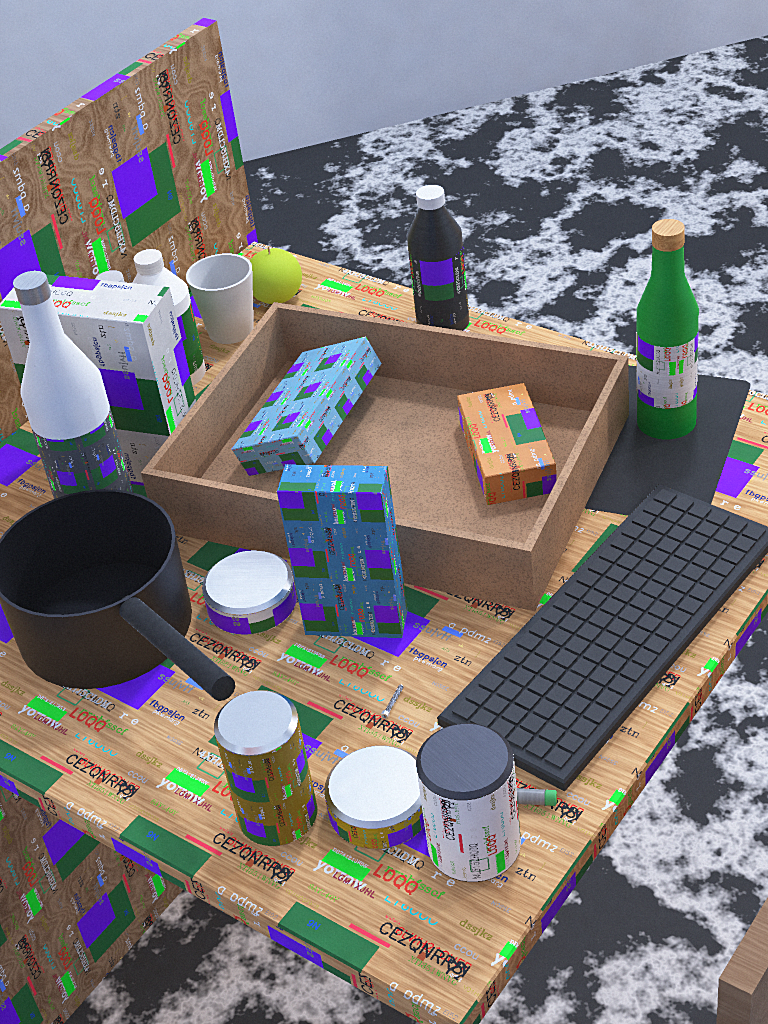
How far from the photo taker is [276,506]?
1528 millimetres

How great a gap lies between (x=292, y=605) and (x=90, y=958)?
954 mm

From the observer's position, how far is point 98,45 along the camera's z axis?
3.716 meters

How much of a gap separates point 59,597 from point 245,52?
2.552 metres

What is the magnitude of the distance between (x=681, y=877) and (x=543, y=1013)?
292mm

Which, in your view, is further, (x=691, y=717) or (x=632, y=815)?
(x=632, y=815)

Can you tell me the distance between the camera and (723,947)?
7.245ft

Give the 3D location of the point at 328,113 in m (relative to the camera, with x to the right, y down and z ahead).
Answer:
(-0.137, -0.981, 3.987)

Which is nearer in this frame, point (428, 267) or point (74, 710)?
point (74, 710)

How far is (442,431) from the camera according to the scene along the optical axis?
1688mm

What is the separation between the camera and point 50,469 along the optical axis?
5.050ft

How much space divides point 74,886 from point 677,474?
1036mm

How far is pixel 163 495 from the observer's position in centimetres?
158.4

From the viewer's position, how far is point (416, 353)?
1.730 metres

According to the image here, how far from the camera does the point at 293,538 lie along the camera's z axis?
4.623ft

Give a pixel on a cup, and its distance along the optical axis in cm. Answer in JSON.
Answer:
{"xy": [223, 296], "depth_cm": 180.2}

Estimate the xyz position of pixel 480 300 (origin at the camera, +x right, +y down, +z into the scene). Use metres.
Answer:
(0.205, -0.449, 3.438)

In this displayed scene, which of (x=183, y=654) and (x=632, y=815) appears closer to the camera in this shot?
(x=183, y=654)
